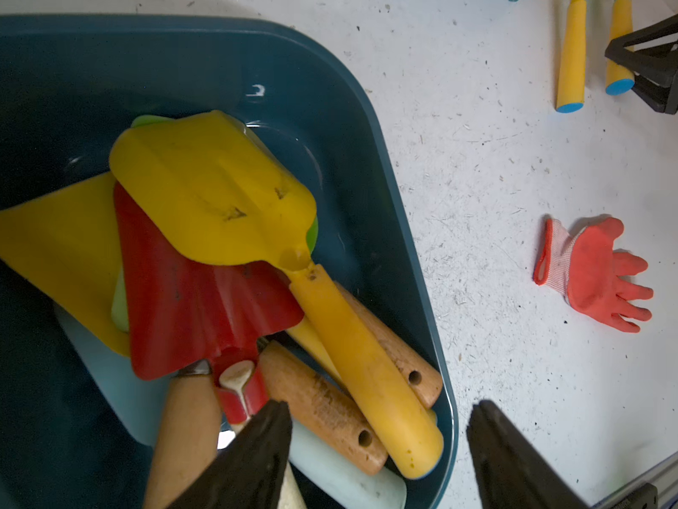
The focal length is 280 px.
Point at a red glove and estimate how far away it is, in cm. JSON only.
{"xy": [581, 267], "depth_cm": 32.8}
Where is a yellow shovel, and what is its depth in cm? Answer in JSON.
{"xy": [233, 211], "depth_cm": 12.4}
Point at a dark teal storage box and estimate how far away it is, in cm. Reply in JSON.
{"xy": [69, 75], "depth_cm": 10.6}
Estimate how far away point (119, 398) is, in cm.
12.4
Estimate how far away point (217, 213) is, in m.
0.122
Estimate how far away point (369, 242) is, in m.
0.192
